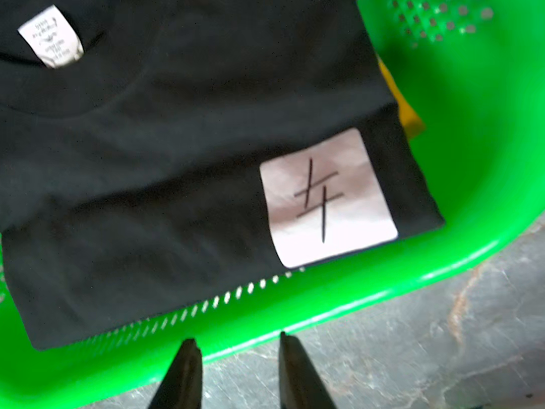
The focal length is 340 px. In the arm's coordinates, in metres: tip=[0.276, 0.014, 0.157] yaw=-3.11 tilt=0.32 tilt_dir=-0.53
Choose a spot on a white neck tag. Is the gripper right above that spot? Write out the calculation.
White neck tag: pixel (50, 36)
Spot straight below the gripper: (275, 246)
Gap right in the picture ~ -0.138 m
Gap up in the picture ~ 0.086 m
Picture right, in the arm's axes = (cos(yaw), sin(yaw)) = (cos(-3.11), sin(-3.11)) = (-1.000, -0.032)
Picture up, in the arm's axes = (-sin(yaw), cos(yaw)) = (0.032, -1.000)
Move = gap right * picture right + gap up * picture up = -0.138 * (-1.000, -0.032) + 0.086 * (0.032, -1.000) = (0.141, -0.082) m
New position = tip + move = (0.276, 0.014) + (0.141, -0.082) = (0.417, -0.068) m
Distance to move = sqrt(0.141**2 + (-0.082)**2) = 0.163 m
Lined up (within 0.02 m)? 0.163 >= 0.02, so no
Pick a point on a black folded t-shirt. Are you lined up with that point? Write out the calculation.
Black folded t-shirt: pixel (148, 131)
Spot straight below the gripper: (275, 246)
Gap right in the picture ~ -0.079 m
Gap up in the picture ~ 0.038 m
Picture right, in the arm's axes = (cos(yaw), sin(yaw)) = (cos(-3.11), sin(-3.11)) = (-1.000, -0.032)
Picture up, in the arm's axes = (-sin(yaw), cos(yaw)) = (0.032, -1.000)
Move = gap right * picture right + gap up * picture up = -0.079 * (-1.000, -0.032) + 0.038 * (0.032, -1.000) = (0.080, -0.035) m
New position = tip + move = (0.276, 0.014) + (0.080, -0.035) = (0.356, -0.021) m
Distance to move = sqrt(0.080**2 + (-0.035)**2) = 0.087 m
Lined up (within 0.02 m)? 0.087 >= 0.02, so no
